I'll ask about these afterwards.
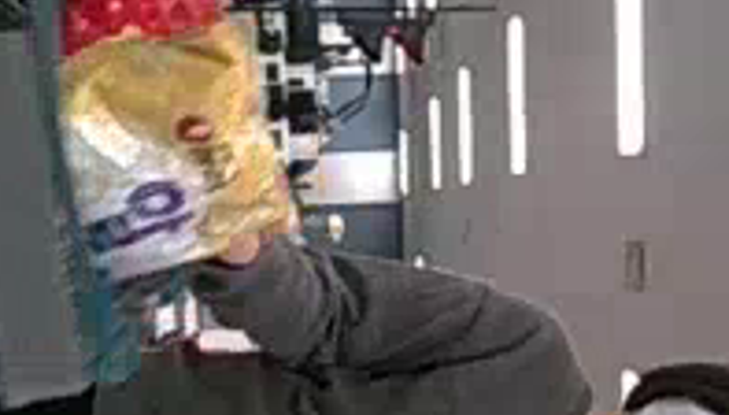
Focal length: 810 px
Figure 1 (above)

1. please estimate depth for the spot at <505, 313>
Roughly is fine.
0.9 m
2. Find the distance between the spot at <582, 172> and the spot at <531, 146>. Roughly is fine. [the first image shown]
1.2 m
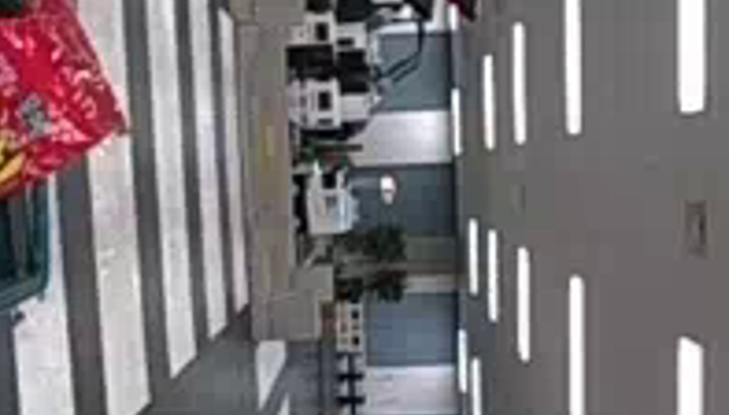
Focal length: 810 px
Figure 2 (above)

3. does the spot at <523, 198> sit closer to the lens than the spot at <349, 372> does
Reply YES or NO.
YES
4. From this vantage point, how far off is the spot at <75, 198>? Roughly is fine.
2.9 m
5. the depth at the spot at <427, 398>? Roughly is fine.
14.2 m
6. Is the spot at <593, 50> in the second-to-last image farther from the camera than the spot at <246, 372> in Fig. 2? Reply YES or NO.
NO
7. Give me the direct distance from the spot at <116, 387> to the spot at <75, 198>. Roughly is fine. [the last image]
0.9 m
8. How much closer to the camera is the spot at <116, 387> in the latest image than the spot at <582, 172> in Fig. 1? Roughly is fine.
1.9 m
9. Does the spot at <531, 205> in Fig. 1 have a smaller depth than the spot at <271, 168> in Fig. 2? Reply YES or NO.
YES
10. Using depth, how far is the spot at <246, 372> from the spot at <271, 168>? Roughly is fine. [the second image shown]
2.0 m
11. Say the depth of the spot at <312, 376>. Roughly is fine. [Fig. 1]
0.9 m
